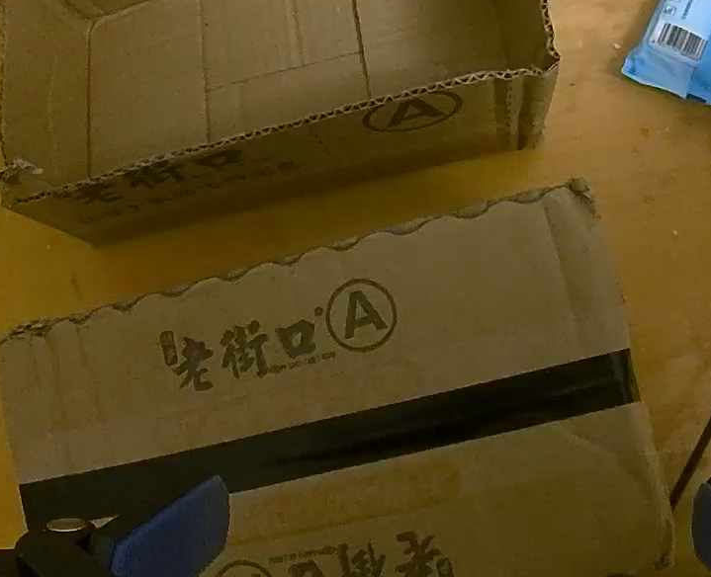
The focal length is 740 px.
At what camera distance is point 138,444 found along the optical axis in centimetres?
24.3

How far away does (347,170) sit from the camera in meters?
0.31

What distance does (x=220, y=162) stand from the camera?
0.914 feet

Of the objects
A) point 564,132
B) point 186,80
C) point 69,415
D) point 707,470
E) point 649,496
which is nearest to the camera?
point 649,496

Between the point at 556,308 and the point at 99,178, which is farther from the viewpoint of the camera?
the point at 99,178

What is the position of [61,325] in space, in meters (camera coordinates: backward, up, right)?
(-0.255, -0.013, -0.109)

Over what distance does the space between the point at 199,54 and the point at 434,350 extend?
0.691 ft

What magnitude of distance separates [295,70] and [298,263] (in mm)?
140

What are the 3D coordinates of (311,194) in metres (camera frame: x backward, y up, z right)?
(-0.335, 0.043, -0.020)

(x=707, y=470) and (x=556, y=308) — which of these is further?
(x=707, y=470)

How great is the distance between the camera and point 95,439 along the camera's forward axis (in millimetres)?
246

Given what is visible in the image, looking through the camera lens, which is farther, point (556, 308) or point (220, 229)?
point (220, 229)

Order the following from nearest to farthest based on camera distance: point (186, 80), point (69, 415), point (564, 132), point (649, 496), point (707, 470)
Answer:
1. point (649, 496)
2. point (69, 415)
3. point (707, 470)
4. point (564, 132)
5. point (186, 80)

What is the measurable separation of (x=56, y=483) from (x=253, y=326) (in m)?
0.10

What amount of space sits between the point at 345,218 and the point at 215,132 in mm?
79

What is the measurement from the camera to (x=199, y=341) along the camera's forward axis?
0.799 ft

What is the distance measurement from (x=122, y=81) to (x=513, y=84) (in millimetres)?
209

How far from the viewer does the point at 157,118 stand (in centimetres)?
35.0

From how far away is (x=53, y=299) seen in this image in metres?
0.35

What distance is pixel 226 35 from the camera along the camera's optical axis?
352mm

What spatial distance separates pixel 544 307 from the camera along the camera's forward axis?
22.5 centimetres

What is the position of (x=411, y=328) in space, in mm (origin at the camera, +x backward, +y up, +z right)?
(-232, -13, 18)
